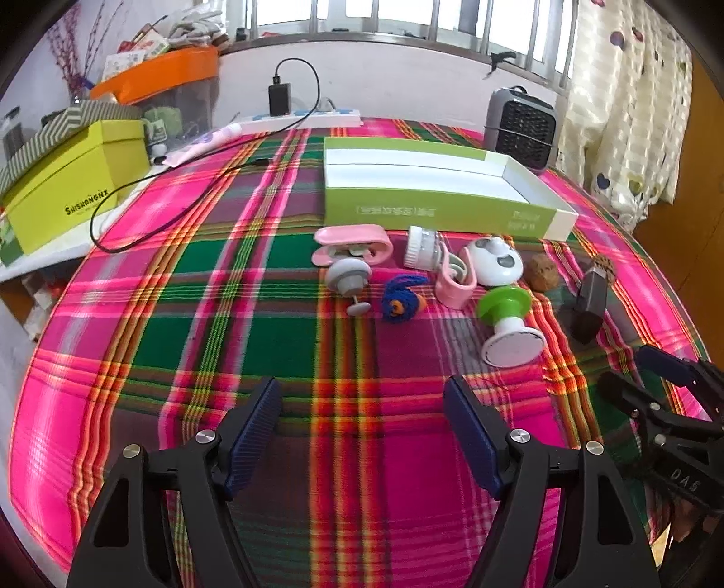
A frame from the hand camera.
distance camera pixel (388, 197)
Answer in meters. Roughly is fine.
Approximately 0.18 meters.
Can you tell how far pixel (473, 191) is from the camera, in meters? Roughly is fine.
0.27 meters from the camera.
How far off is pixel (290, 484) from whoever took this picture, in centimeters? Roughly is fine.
Close to 9 centimeters.
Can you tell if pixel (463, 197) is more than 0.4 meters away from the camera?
No.
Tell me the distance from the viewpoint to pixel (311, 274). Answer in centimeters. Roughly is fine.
It's about 17 centimeters away.
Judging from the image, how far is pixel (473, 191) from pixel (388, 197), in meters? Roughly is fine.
0.15 meters or so.
